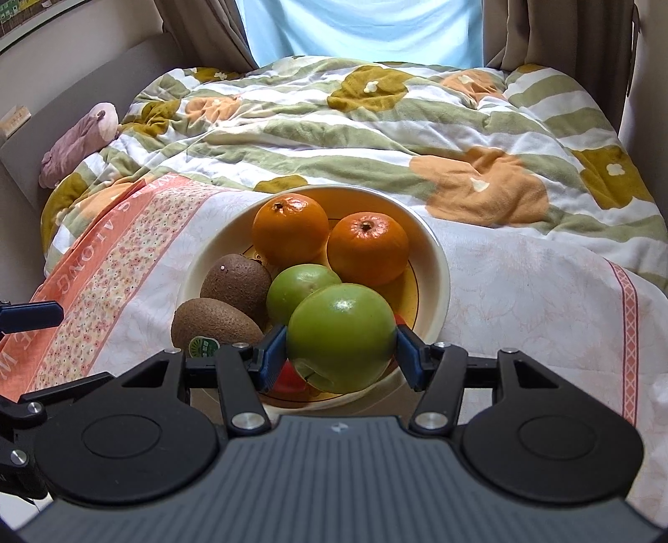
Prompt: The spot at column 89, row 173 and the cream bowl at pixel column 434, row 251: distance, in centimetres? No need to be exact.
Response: 113 cm

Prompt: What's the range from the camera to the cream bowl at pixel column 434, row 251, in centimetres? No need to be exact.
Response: 21 cm

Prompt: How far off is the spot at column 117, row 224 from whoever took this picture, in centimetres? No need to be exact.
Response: 37 cm

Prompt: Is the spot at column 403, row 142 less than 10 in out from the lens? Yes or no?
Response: no

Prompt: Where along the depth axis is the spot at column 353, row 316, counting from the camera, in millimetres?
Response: 119 mm

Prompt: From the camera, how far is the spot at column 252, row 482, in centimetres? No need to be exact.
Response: 4 cm

